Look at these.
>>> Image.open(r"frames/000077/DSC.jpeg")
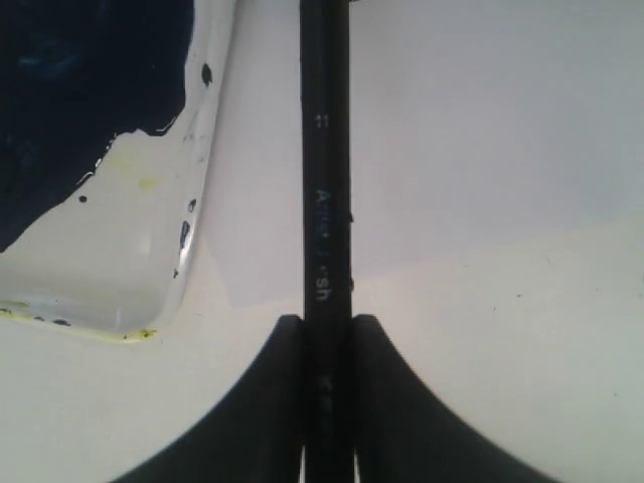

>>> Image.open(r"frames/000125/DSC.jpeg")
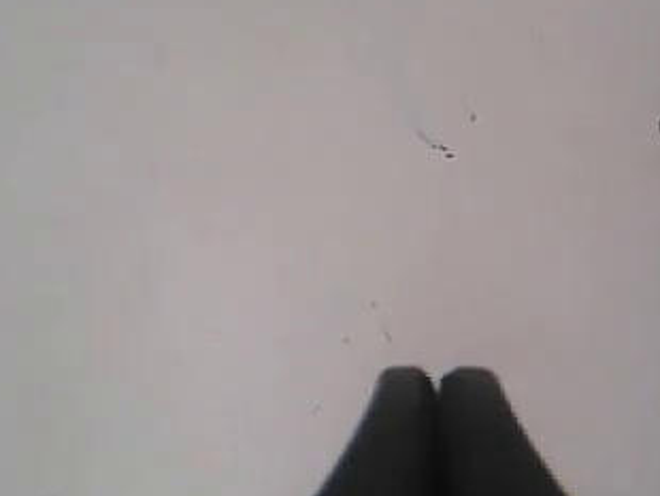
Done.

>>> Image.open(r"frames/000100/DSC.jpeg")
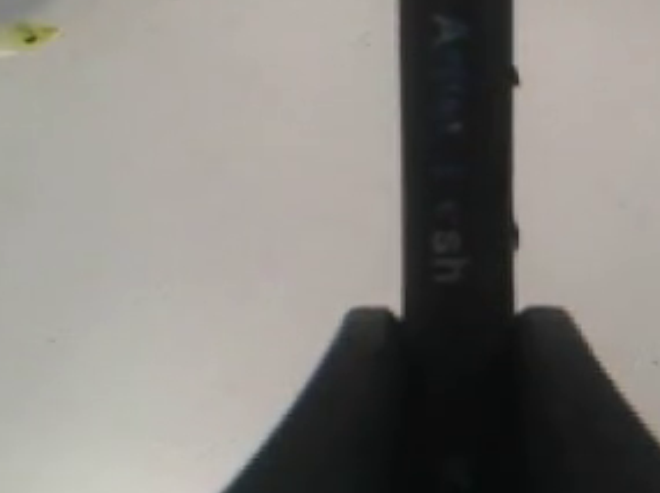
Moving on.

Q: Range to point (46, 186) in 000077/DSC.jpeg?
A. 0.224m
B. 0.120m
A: A
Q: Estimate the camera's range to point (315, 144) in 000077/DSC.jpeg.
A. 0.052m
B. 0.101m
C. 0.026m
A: B
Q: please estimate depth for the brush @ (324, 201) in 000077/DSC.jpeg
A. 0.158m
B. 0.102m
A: B
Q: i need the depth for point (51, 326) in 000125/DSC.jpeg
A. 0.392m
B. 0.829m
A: A
